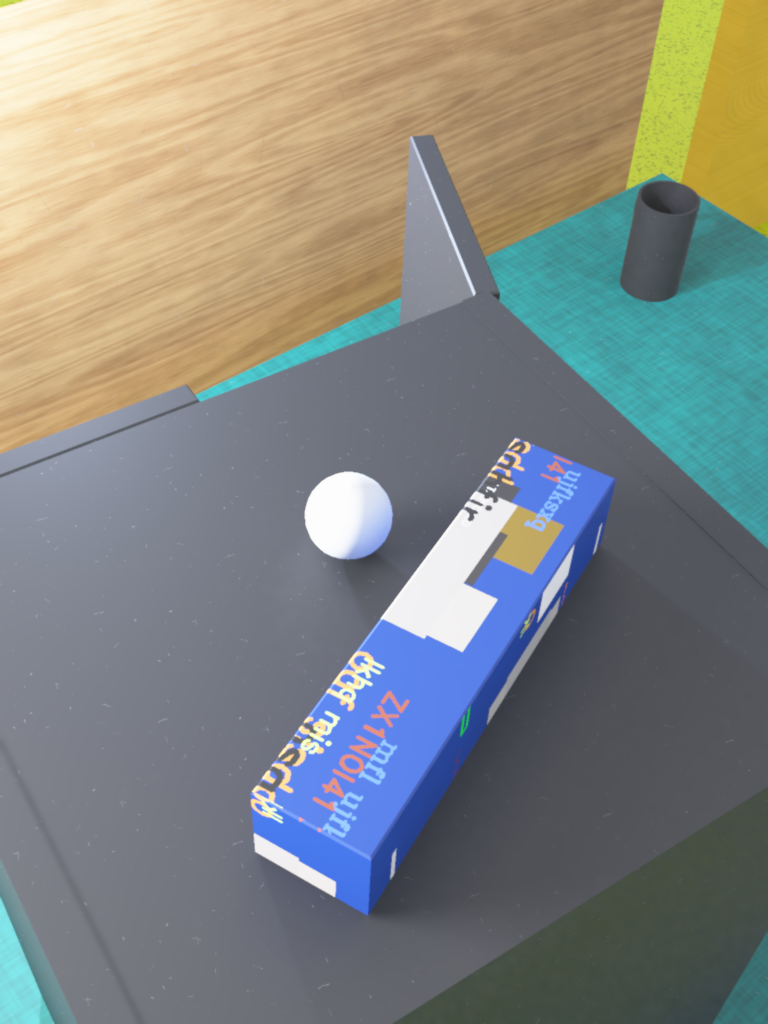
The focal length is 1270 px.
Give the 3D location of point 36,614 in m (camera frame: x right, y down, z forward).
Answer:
(-0.137, 0.041, 0.501)

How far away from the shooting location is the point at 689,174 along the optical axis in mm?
2640

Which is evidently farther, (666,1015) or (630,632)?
(666,1015)

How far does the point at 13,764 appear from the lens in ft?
1.494

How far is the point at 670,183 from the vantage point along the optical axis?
4.570ft

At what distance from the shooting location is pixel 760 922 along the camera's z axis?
0.615 meters

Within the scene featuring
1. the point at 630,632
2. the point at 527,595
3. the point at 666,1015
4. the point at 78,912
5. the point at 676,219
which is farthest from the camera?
the point at 676,219

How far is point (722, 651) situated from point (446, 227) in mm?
300

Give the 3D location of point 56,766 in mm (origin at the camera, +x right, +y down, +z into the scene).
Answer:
(-118, 91, 455)

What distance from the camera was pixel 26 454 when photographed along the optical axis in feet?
1.839

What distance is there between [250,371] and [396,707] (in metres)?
0.937

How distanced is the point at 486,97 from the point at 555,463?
0.998 metres

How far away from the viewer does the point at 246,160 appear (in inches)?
48.72

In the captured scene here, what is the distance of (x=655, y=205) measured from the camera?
141.4 centimetres

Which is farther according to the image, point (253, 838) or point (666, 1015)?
point (666, 1015)

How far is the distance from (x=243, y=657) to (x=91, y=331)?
821mm

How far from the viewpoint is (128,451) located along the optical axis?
564 millimetres

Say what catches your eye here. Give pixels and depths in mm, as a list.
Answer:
- ball [348, 515]: 500 mm
